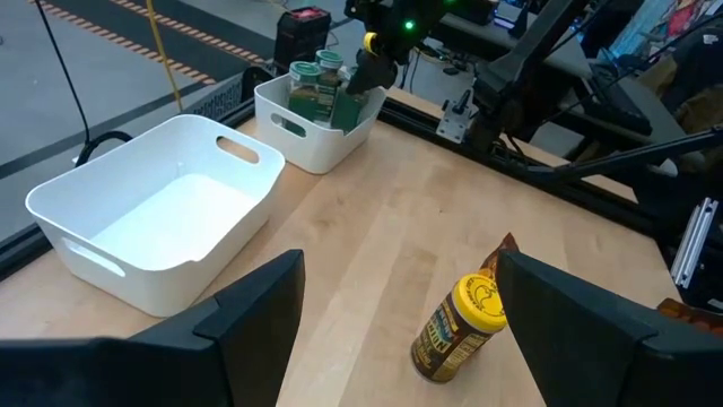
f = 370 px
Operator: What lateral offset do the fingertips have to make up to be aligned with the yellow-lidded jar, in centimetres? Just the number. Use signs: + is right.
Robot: 7.0
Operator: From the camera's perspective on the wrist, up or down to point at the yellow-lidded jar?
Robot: down
